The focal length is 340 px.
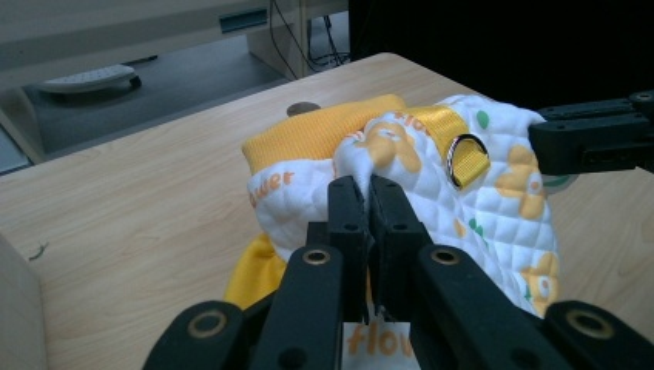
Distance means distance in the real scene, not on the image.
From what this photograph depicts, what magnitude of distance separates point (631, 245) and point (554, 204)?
0.068 m

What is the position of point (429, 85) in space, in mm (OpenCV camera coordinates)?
(162, -154, 520)

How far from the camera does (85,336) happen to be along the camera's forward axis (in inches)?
9.47

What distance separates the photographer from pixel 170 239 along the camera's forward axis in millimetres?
303

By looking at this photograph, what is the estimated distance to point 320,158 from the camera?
0.134 metres

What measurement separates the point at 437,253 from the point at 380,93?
45.8cm

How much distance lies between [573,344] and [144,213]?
35.0 cm

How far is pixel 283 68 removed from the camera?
168.5cm

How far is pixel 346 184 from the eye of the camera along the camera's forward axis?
0.316 ft

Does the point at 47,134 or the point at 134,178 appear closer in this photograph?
the point at 134,178

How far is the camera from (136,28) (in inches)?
44.54

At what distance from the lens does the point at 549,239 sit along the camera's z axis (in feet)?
0.435

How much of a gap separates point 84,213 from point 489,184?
0.358 m

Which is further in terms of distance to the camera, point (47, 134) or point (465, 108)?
point (47, 134)

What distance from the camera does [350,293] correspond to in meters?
0.076

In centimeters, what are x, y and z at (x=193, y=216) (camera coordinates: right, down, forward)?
(-12.8, 3.1, 32.4)

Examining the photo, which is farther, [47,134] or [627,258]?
[47,134]
